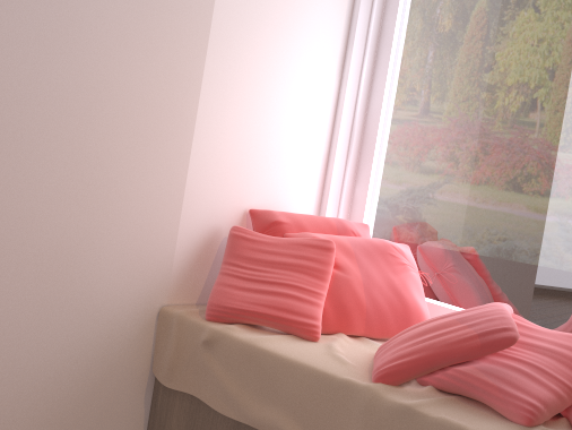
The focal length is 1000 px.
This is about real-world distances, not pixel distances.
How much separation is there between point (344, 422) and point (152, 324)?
782mm

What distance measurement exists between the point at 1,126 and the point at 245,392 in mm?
976

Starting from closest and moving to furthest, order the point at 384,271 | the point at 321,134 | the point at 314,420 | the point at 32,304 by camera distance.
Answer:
the point at 314,420 < the point at 32,304 < the point at 384,271 < the point at 321,134

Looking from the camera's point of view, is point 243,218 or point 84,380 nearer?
point 84,380

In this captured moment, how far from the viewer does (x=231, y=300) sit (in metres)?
2.90

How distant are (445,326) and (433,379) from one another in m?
0.14

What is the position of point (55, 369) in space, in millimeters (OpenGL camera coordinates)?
(-660, -442, -2883)

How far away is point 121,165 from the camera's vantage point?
2883mm

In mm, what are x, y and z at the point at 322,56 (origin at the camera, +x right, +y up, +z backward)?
(122, 527, -3308)

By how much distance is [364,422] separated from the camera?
7.98 feet

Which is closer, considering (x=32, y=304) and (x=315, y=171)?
(x=32, y=304)

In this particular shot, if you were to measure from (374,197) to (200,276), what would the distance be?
0.69 meters

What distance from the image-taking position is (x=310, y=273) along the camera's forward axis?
2967mm

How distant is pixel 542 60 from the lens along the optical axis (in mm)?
2988

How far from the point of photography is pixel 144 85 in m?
2.88

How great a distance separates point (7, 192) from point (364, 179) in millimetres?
1250

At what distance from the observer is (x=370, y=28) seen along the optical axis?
339 cm

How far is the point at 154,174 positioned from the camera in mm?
2943

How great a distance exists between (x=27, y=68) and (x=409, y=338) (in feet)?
4.09

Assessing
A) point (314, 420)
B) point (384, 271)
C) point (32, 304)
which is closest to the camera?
point (314, 420)

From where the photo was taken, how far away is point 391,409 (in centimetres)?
239

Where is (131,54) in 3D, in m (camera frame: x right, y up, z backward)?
(-0.44, 0.46, -2.84)
